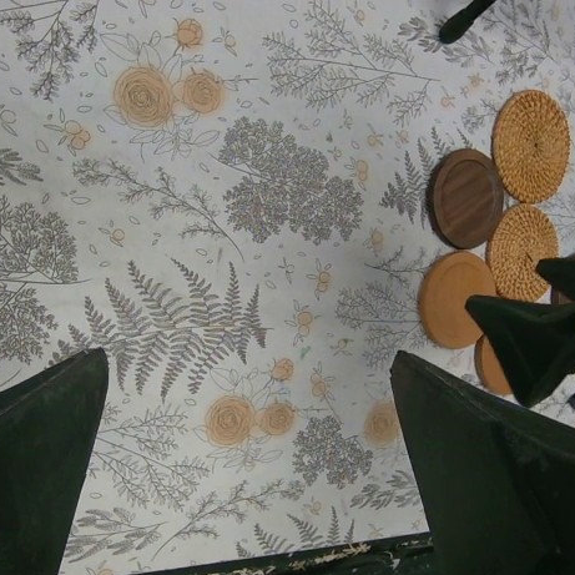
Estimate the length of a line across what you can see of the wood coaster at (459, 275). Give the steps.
Real size ≈ 8.9 cm
Opposite edges: (439, 345), (470, 254)
Size in pixels = √((470 − 439)² + (345 − 254)²) = 96 px
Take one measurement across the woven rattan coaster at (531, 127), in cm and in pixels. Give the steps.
Real size ≈ 10.6 cm
Opposite edges: (531, 90), (531, 202)
Size in pixels = 202 − 90 = 112 px
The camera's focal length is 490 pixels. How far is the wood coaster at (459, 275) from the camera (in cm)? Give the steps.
Depth = focal length × real size / size in pixels = 490 × 8.9 / 96 = 45.4 cm
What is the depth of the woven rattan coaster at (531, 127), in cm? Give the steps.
Depth = focal length × real size / size in pixels = 490 × 10.6 / 112 = 46.4 cm
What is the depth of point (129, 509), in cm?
34.6
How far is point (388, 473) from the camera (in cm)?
44.2
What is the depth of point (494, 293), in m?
0.47
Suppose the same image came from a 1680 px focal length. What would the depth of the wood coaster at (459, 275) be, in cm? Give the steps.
Depth = focal length × real size / size in pixels = 1680 × 8.9 / 96 = 155.8 cm
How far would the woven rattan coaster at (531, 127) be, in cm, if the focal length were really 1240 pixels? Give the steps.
Depth = focal length × real size / size in pixels = 1240 × 10.6 / 112 = 117.4 cm
